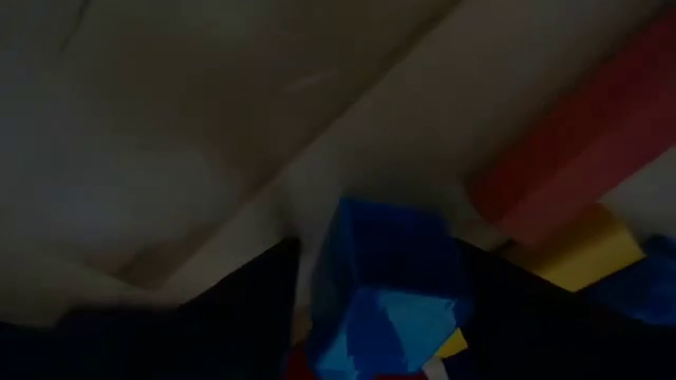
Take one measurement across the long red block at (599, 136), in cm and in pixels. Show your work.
True size ≈ 2.5 cm
Endpoints: (565, 97), (632, 174)
Size in pixels = √((632 - 565)² + (174 - 97)²) = 102 px
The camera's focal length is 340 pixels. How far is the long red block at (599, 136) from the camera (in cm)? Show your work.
Distance from the camera = focal length × true size / size in pixels = 340 × 2.5 / 102 = 8.3 cm
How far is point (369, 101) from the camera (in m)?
0.080
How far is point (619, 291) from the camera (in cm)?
10.9
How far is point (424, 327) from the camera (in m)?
0.082
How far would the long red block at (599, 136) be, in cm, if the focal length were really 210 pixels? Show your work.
Distance from the camera = focal length × true size / size in pixels = 210 × 2.5 / 102 = 5.1 cm
